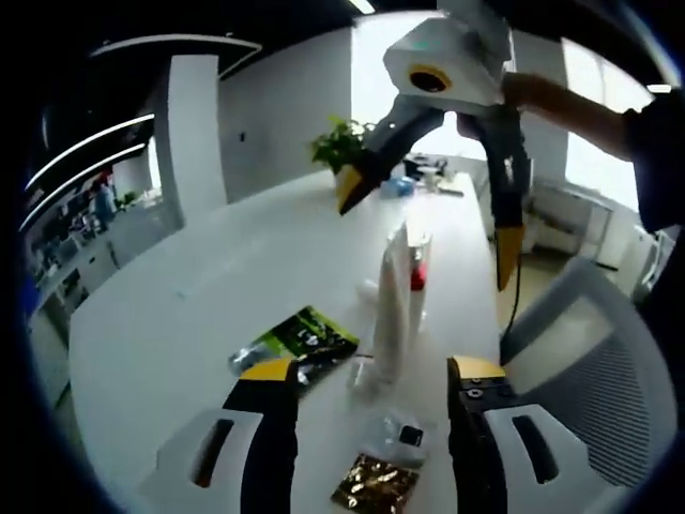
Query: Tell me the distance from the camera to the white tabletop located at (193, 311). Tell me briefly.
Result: Somewhere near 341 mm.
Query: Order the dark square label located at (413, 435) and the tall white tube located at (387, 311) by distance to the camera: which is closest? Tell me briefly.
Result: Looks like the tall white tube.
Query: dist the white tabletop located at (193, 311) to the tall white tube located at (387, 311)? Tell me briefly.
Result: It's about 400 mm.
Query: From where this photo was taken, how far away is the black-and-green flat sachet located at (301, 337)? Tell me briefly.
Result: I'd estimate 299 mm.
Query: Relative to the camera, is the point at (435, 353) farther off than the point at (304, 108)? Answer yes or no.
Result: no
